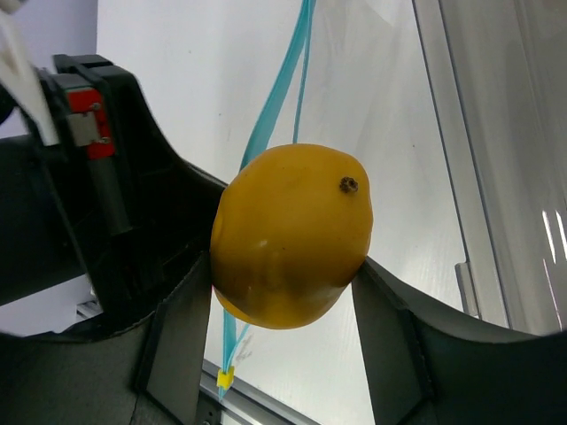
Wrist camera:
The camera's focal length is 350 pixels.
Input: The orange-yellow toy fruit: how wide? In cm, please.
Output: 5.6 cm
